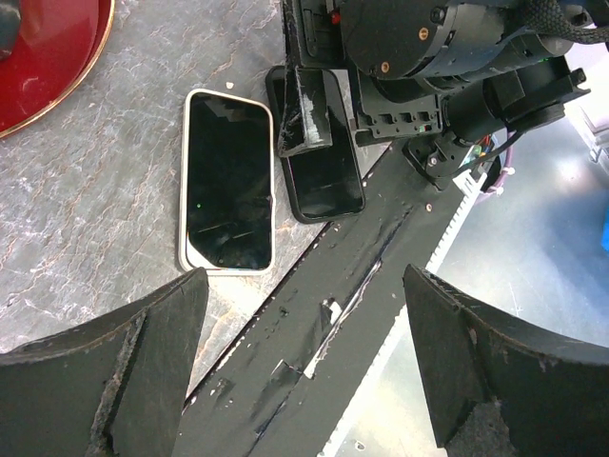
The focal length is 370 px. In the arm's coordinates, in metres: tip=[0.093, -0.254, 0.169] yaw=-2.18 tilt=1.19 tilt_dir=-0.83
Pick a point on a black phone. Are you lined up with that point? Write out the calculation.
Black phone: pixel (226, 202)
Where the gripper would land if lowered vertically: (210, 301)
Error right in the image ≈ 0.005 m
Error up in the image ≈ 0.077 m
Image right, in the arm's axes = (cos(yaw), sin(yaw)) = (cos(-2.18), sin(-2.18)) = (-0.572, -0.820)
Image up, in the arm's axes = (-sin(yaw), cos(yaw)) = (0.820, -0.572)
Move = error right × image right + error up × image up = 0.005 × (-0.572, -0.820) + 0.077 × (0.820, -0.572) = (0.060, -0.048) m
Goal = tip + move = (0.093, -0.254) + (0.060, -0.048) = (0.153, -0.302) m
Distance to move = √(0.060² + (-0.048)²) = 0.077 m
Lined up (within 0.02 m)? 0.077 ≥ 0.02, so no
